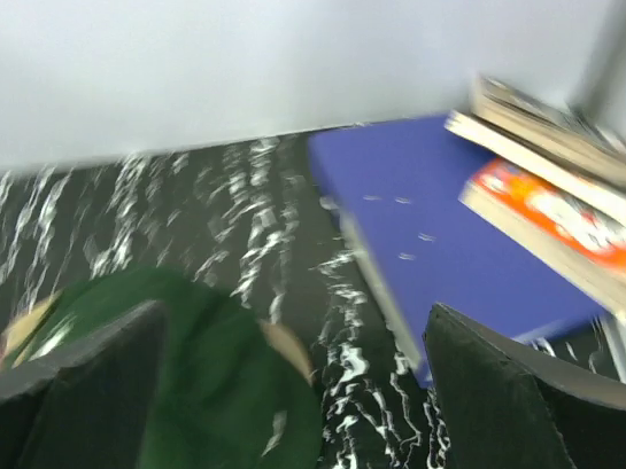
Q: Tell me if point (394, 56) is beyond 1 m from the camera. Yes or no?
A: No
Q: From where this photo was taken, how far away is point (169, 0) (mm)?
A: 511 mm
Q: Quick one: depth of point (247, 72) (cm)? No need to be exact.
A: 59 cm
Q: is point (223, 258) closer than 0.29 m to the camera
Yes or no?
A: No
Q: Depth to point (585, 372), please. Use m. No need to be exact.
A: 0.09 m
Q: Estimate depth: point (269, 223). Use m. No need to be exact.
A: 0.61 m
